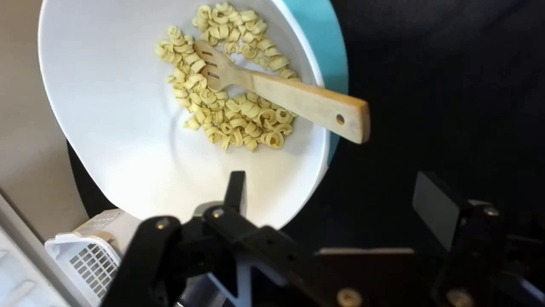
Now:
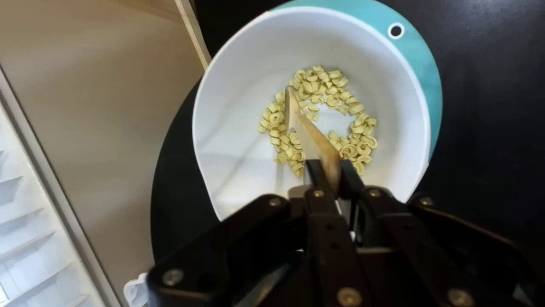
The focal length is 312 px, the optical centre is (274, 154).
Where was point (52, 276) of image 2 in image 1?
out of view
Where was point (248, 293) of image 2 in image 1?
on the gripper
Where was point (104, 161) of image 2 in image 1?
[10, 104]
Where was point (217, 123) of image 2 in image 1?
[90, 81]
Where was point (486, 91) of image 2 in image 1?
[437, 50]
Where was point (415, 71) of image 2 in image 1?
[310, 39]
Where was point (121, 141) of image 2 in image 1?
[31, 78]
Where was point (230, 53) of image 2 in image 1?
out of view
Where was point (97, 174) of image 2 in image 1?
[2, 120]
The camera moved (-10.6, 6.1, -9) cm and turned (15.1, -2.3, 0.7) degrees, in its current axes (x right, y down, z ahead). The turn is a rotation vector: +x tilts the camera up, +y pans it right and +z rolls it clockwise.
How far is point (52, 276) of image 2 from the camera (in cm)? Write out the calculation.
In image 1: out of view, so can't triangulate
Depth by eye ≈ 65.7 cm
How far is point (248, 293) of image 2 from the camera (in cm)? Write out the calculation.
In image 1: it moves with the camera, so can't triangulate
Depth by eye ≈ 10.8 cm
